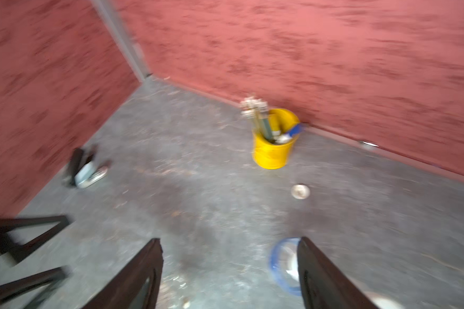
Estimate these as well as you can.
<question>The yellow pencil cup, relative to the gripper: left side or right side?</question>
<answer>right</answer>
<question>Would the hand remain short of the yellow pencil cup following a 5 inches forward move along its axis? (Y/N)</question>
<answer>Y.</answer>
